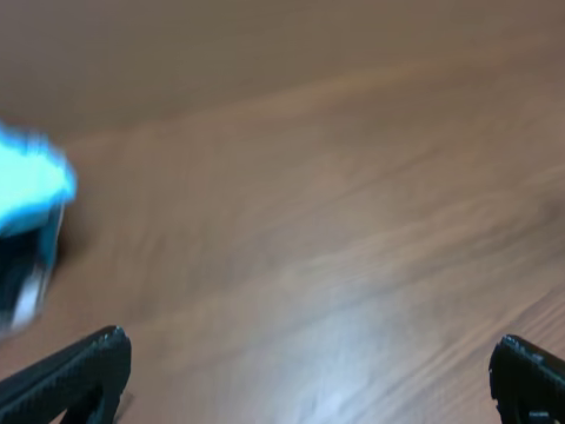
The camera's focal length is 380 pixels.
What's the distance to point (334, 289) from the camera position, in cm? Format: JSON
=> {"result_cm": 48.5}
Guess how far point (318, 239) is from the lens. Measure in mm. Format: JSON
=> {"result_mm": 530}
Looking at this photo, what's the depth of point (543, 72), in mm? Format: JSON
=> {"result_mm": 747}
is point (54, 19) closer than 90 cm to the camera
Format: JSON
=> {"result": true}
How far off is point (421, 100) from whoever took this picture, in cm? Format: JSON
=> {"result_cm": 70.4}
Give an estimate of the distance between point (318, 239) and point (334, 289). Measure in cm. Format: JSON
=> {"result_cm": 7.7}
